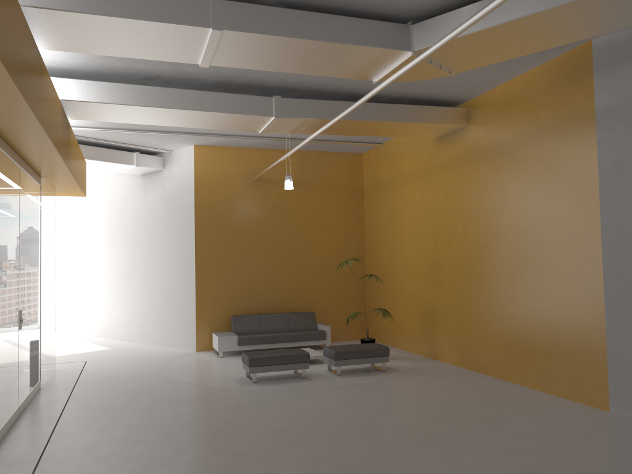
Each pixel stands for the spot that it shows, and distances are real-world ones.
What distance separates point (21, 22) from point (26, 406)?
16.9 feet

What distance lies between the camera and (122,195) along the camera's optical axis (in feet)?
45.9

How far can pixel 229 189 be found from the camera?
12.2 m

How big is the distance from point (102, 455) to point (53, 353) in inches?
208

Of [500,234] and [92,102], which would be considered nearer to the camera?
[92,102]

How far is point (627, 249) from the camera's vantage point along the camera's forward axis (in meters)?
6.39

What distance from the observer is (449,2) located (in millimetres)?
5671

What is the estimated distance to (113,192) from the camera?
14296 millimetres

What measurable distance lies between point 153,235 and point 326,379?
6.36m

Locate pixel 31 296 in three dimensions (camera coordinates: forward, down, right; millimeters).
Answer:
(7854, 855, -4078)

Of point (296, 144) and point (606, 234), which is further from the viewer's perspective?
point (296, 144)

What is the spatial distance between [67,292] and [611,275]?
14303 mm

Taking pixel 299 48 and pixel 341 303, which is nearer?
pixel 299 48

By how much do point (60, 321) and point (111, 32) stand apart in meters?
13.0

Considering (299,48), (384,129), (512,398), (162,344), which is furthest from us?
(162,344)

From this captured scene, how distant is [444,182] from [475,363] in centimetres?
319

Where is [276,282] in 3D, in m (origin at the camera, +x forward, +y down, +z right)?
(12.46, 1.05, -0.89)

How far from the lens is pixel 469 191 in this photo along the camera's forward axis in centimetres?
914

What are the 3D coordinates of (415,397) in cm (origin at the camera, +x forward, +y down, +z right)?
(737, 217, 134)

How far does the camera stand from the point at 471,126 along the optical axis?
9.08 meters

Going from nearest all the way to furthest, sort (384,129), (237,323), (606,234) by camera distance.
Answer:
(606,234), (384,129), (237,323)

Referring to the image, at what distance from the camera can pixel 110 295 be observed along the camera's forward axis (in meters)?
14.3

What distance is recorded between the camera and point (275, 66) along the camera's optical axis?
6.31 meters
